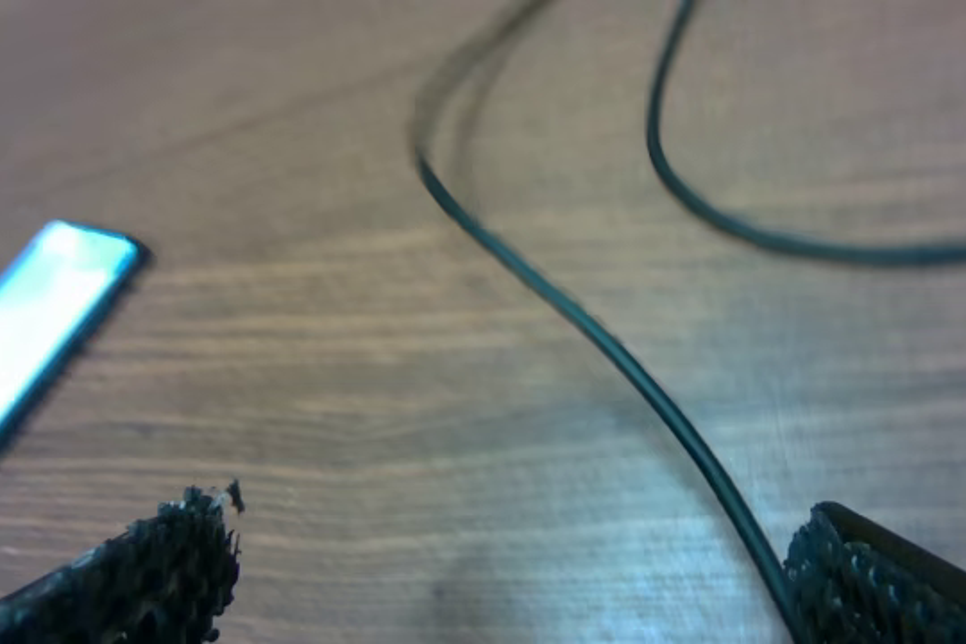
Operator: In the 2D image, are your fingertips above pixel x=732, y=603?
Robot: yes
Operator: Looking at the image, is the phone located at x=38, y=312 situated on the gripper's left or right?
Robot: left
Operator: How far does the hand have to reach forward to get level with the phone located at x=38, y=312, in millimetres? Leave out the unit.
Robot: 156
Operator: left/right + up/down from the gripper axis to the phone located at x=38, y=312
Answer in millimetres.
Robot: left by 213, then down by 30
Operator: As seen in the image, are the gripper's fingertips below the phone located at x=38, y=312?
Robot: yes
